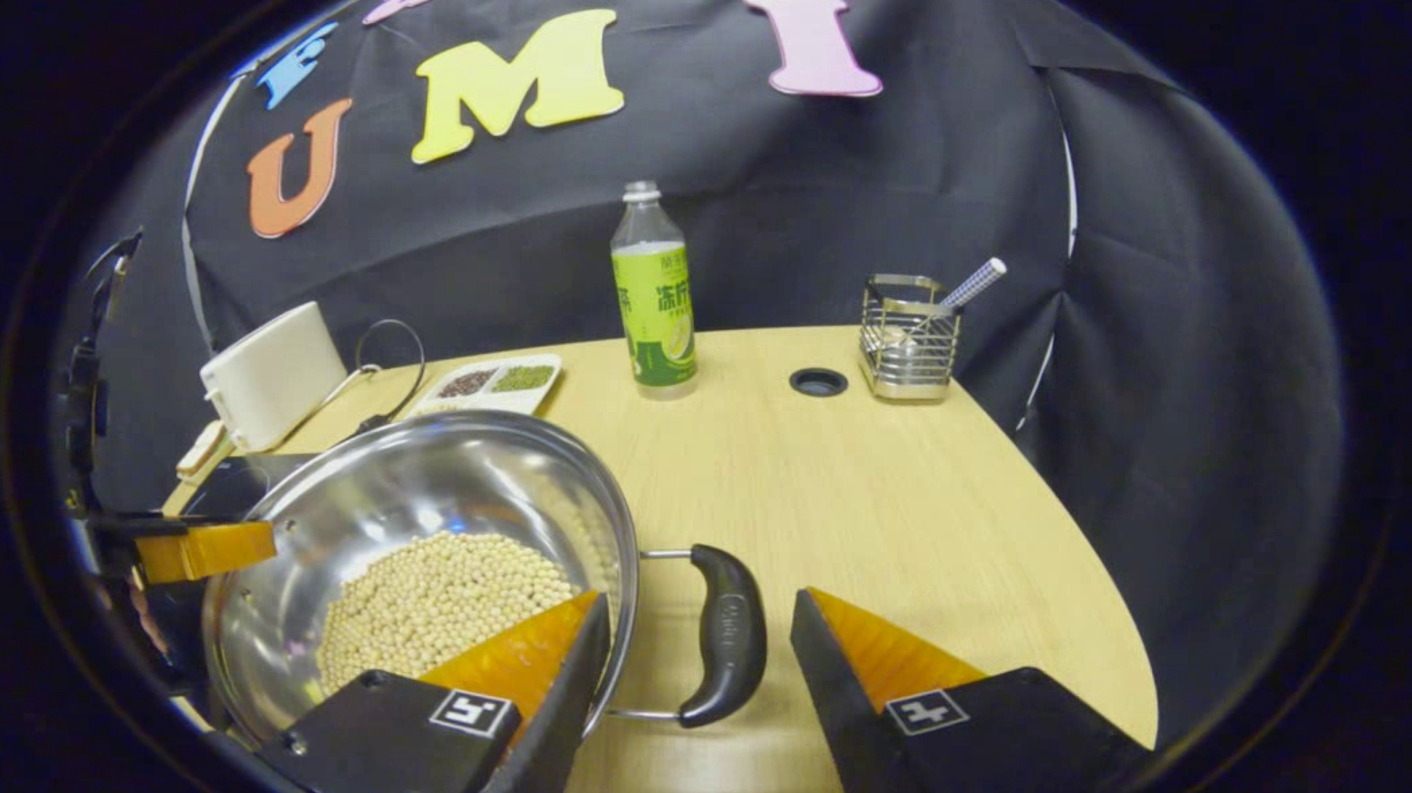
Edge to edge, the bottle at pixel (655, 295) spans 0.061 m.
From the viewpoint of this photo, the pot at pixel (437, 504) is 0.242 m away.
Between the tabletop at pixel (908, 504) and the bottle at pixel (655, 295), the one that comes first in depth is the tabletop.
